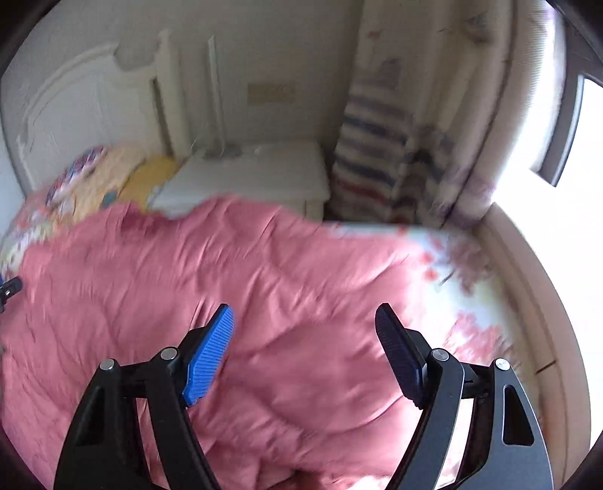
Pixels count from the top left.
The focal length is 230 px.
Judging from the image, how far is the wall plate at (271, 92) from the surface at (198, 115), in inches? Around 12.0 inches.
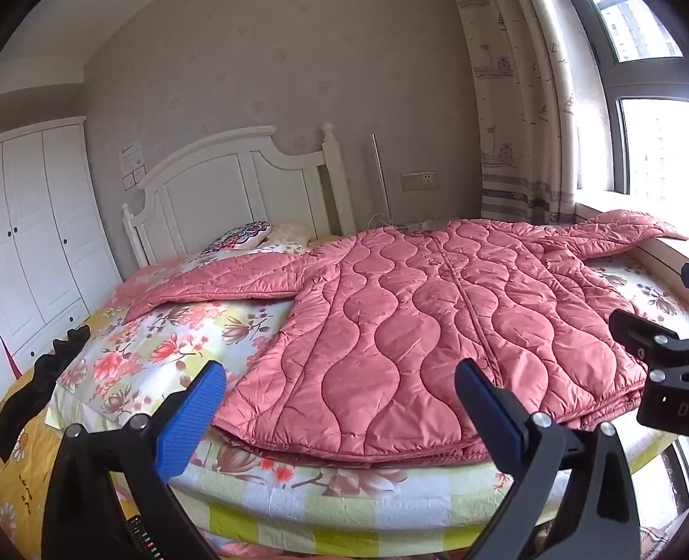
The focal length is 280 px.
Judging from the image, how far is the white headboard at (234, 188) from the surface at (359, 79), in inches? Around 33.2 inches.
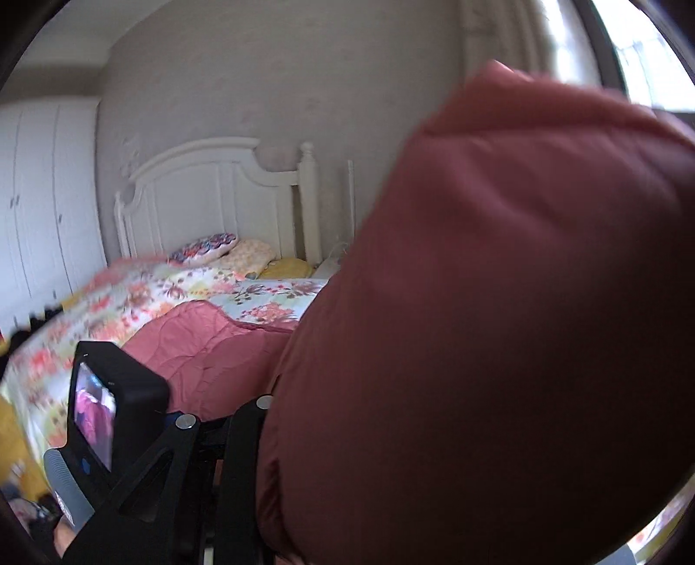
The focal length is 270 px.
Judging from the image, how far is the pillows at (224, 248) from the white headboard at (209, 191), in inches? Around 16.1 inches.
